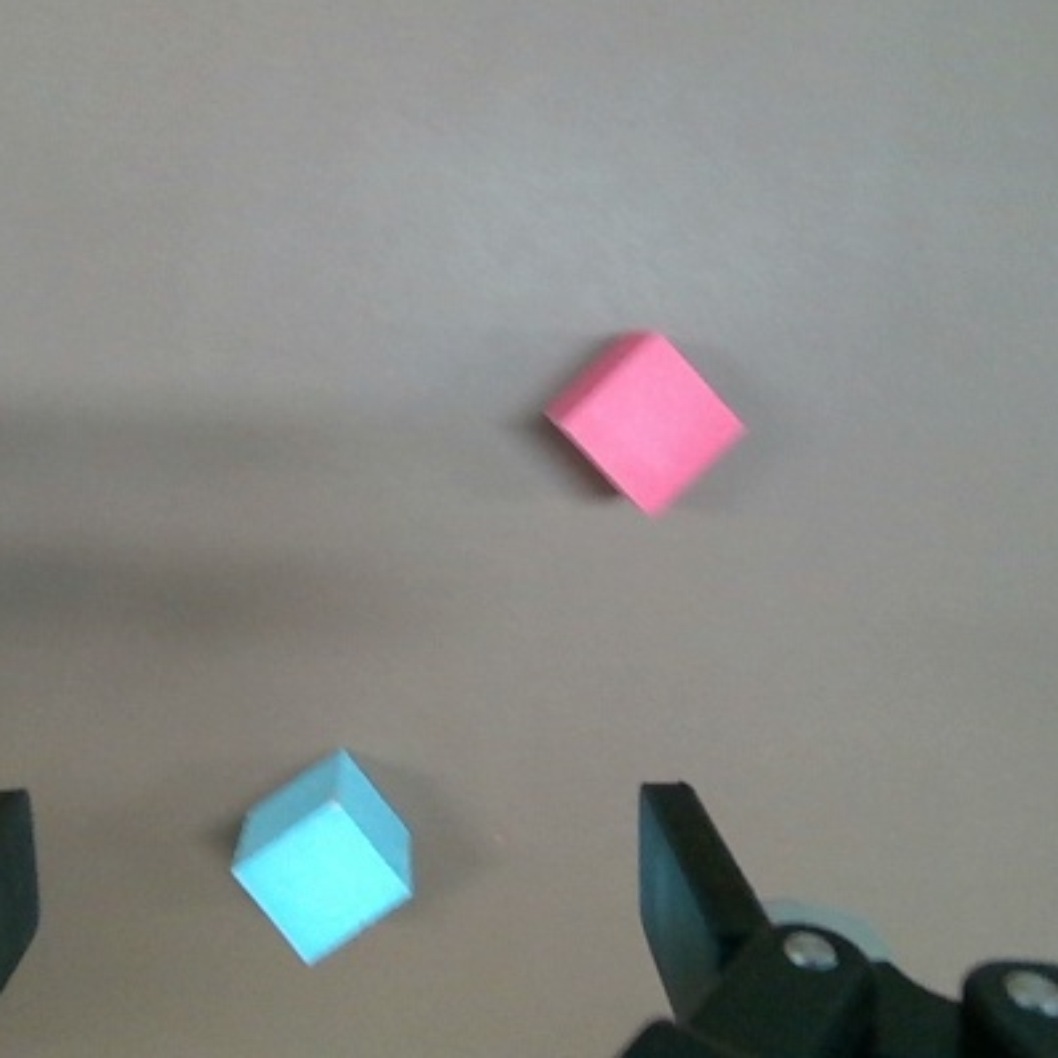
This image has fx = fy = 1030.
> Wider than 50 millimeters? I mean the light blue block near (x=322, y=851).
yes
